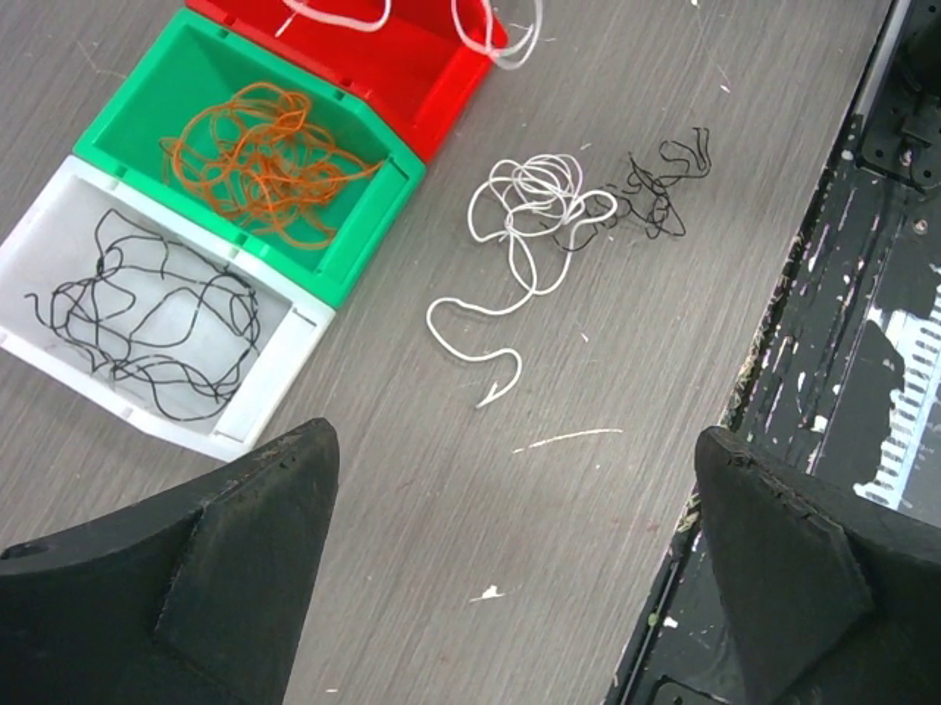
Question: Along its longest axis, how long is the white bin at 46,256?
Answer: 18.6 centimeters.

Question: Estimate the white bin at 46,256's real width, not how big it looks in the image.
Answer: 11.9 centimeters.

